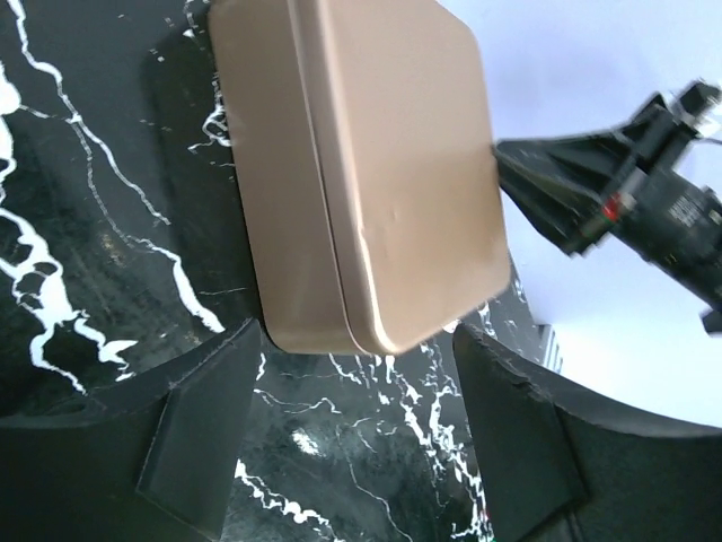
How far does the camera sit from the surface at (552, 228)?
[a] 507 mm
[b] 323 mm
b
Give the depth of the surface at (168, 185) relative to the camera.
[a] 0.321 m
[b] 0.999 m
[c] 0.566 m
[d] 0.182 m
d
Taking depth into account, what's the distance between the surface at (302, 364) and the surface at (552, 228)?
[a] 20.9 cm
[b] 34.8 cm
a
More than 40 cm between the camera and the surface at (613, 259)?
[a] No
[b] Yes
b
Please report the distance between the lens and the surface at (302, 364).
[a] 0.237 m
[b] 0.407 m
a
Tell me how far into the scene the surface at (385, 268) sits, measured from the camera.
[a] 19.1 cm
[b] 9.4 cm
a
